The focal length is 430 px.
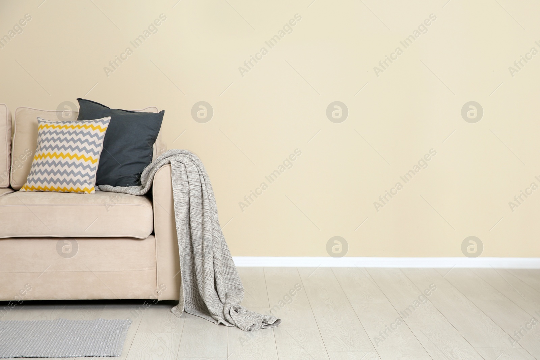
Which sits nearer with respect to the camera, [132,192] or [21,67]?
[132,192]

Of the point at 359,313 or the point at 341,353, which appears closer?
the point at 341,353

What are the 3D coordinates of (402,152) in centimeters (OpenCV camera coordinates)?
(87, -18, 284)

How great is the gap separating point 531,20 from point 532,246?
148cm

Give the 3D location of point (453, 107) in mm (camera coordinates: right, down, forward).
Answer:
(1204, -476, 2836)

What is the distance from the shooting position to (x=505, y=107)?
285cm

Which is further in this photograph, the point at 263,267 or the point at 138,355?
the point at 263,267

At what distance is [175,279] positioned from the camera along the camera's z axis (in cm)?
204

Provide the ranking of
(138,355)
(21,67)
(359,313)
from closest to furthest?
(138,355) < (359,313) < (21,67)

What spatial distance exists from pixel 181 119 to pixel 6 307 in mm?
1406

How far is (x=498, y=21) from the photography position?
2789mm

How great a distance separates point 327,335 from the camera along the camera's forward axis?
183cm

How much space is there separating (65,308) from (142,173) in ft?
2.39

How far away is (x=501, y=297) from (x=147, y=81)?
2.43m

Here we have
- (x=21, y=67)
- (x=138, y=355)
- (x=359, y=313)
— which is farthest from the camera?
(x=21, y=67)

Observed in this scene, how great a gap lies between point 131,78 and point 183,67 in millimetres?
336

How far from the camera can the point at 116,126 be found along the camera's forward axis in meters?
2.32

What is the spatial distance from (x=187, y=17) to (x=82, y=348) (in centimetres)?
200

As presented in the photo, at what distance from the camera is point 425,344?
5.79 ft

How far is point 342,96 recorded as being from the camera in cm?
279

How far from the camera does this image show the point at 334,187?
2.84 metres

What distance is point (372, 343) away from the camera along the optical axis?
1.76 m

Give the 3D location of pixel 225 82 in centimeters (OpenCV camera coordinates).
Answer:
(-29, -62, 276)
